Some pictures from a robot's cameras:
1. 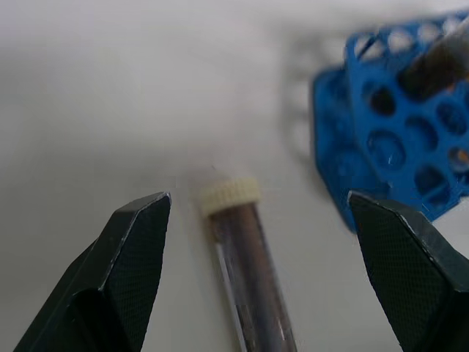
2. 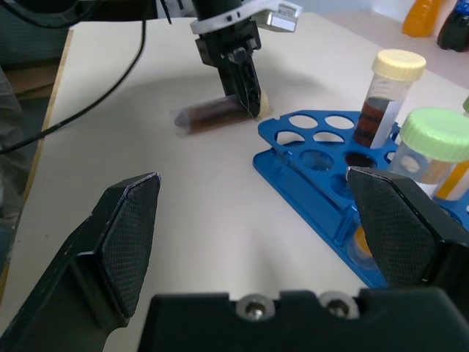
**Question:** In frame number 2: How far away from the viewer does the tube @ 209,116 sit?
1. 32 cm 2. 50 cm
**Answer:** 1

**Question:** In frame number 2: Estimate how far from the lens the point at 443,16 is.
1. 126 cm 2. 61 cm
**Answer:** 2

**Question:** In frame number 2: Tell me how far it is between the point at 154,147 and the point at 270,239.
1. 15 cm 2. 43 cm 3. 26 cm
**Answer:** 1

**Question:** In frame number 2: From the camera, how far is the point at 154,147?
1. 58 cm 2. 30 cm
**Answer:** 2

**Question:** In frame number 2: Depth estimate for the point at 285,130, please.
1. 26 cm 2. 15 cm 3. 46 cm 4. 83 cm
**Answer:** 1

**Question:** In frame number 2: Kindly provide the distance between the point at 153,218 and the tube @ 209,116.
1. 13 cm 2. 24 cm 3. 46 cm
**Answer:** 2

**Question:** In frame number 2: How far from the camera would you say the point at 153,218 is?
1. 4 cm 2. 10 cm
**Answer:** 2

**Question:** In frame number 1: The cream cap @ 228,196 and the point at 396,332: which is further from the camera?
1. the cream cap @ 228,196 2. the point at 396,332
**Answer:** 1

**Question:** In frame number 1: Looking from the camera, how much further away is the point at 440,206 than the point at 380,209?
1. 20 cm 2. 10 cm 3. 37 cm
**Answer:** 2

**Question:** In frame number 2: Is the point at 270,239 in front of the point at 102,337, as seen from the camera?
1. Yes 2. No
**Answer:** 2

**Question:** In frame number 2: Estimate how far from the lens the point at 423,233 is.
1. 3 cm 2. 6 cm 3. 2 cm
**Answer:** 2

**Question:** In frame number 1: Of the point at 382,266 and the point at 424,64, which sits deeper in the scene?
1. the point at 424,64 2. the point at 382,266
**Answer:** 1

